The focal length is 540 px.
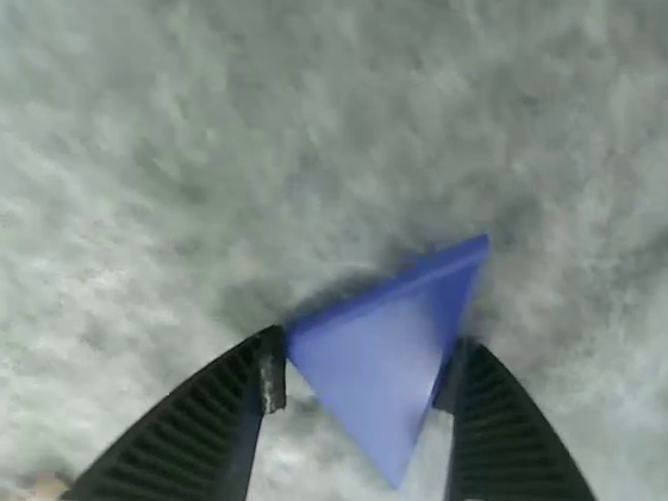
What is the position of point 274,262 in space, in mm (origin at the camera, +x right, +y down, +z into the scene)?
(-12, 2, 105)

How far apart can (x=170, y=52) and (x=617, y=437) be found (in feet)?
0.412

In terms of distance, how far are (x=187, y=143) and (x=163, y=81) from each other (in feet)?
0.035

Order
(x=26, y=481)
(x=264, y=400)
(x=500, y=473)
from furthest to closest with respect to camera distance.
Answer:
(x=26, y=481), (x=264, y=400), (x=500, y=473)

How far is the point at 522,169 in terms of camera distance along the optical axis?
96 mm

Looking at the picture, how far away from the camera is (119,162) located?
0.097 meters

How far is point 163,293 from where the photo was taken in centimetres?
10.9

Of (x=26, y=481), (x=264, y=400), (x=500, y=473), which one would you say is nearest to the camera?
(x=500, y=473)

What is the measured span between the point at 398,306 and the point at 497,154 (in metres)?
0.033

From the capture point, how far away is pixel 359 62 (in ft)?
0.293

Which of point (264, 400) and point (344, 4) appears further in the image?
point (264, 400)

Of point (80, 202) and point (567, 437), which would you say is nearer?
point (80, 202)

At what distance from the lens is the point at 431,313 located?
10.5cm

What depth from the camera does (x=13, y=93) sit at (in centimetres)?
9.3

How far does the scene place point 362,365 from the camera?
0.109 metres

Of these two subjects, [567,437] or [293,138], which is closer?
[293,138]

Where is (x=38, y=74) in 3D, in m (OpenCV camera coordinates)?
(-0.050, -0.030, 0.091)

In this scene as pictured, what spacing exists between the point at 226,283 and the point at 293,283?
13 mm

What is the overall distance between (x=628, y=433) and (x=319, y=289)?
0.081 metres

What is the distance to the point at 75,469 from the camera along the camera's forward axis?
13.1cm

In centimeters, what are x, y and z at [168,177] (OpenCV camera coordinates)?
(-3.0, -1.3, 9.8)

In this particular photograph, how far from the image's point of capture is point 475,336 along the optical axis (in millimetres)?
111

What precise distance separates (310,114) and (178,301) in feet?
0.154
